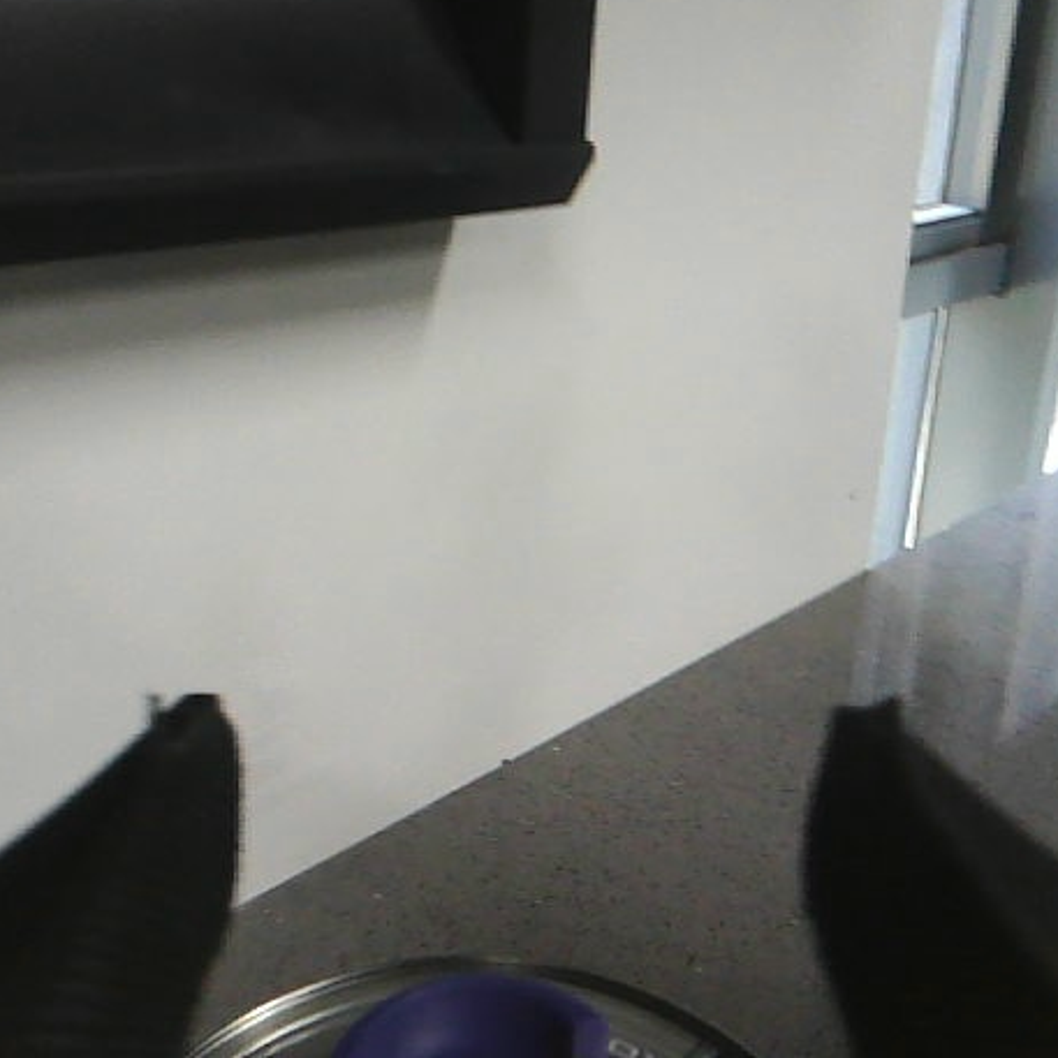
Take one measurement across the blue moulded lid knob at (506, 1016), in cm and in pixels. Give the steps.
Real span ≈ 4.5 cm
Edges: (364, 1016), (603, 1016)
Span in pixels = 603 - 364 = 239 px
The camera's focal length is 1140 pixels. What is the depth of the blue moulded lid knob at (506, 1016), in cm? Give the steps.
Depth = focal length · real span / span in pixels = 1140 · 4.5 / 239 = 21.5 cm
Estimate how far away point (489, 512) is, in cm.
52.5
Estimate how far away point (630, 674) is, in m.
0.640
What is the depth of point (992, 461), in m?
1.559
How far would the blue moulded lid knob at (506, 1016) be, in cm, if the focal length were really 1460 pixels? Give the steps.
Depth = focal length · real span / span in pixels = 1460 · 4.5 / 239 = 27.5 cm
